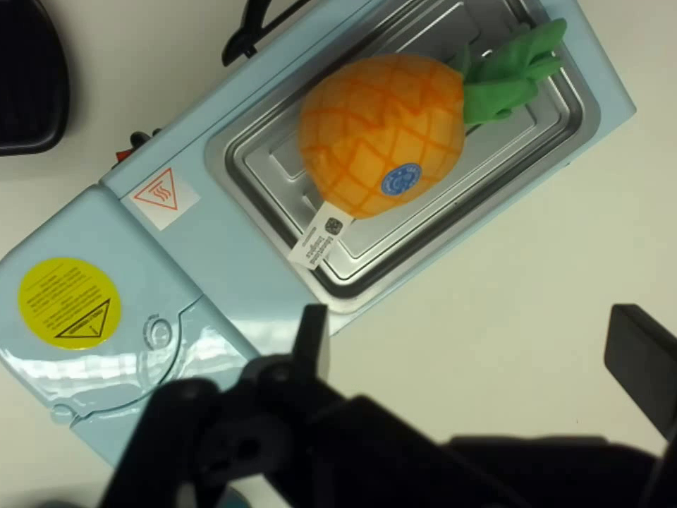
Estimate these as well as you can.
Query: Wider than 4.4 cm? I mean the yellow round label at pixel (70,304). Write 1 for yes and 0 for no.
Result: 1
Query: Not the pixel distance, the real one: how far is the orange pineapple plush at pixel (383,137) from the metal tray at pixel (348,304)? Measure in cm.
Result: 13.8 cm.
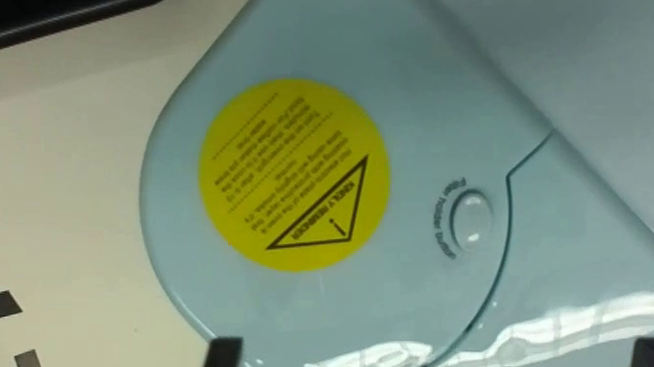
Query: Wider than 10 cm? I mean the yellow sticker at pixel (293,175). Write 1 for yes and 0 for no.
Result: 0
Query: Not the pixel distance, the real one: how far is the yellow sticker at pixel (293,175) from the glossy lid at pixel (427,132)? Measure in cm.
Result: 4.5 cm.
